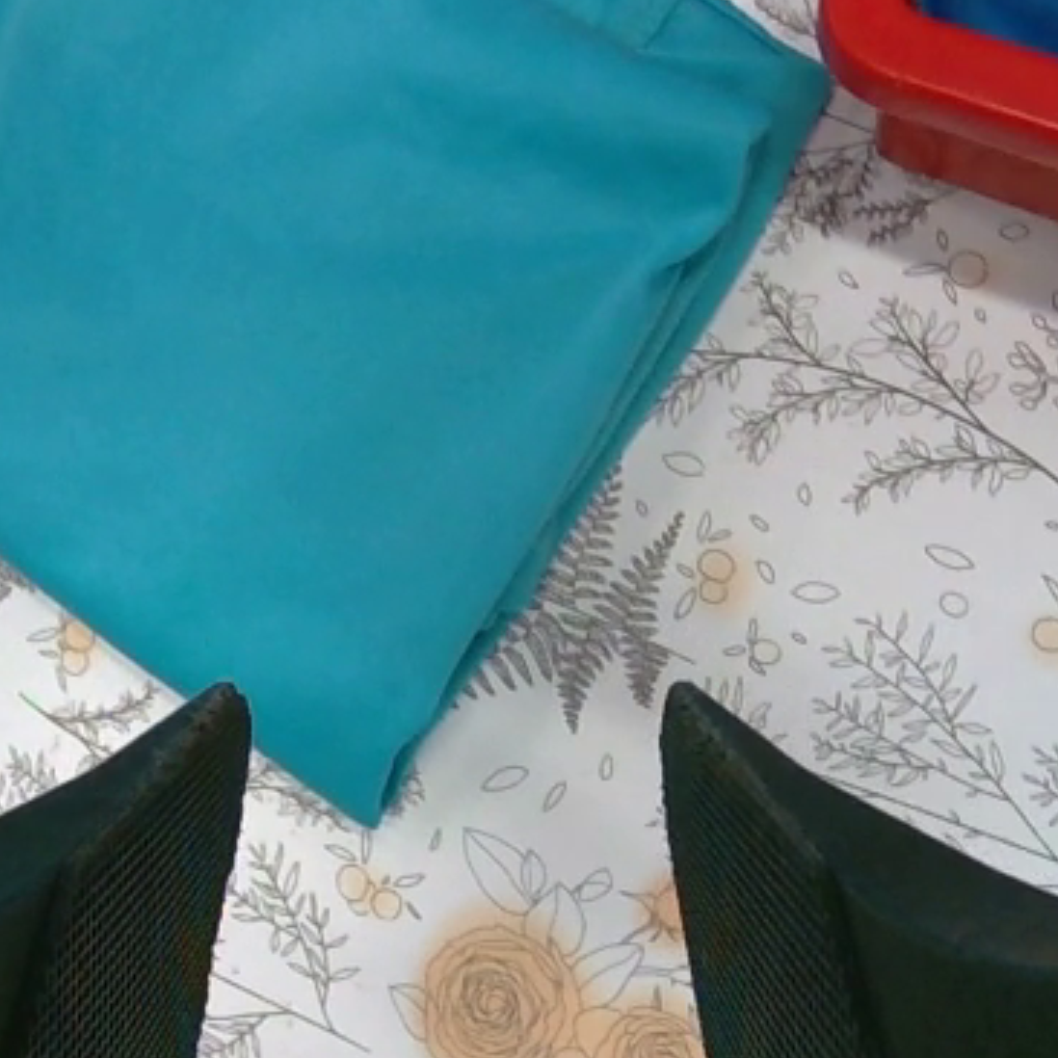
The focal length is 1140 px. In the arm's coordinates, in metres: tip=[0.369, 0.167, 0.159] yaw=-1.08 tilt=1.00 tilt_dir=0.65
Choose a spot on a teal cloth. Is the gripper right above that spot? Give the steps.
Teal cloth: pixel (250, 238)
Spot straight below the gripper: (590, 697)
Error right in the picture ≈ -0.084 m
Error up in the picture ≈ 0.116 m
Picture right, in the arm's axes = (cos(yaw), sin(yaw)) = (cos(-1.08), sin(-1.08)) = (0.471, -0.882)
Picture up, in the arm's axes = (-sin(yaw), cos(yaw)) = (0.882, 0.471)
Move = error right · picture right + error up · picture up = -0.084 · (0.471, -0.882) + 0.116 · (0.882, 0.471) = (0.063, 0.129) m
Goal = tip + move = (0.369, 0.167) + (0.063, 0.129) = (0.432, 0.296) m
Distance to move = √(0.063² + 0.129²) = 0.144 m
Lined up (within 0.02 m)? 0.144 ≥ 0.02, so no
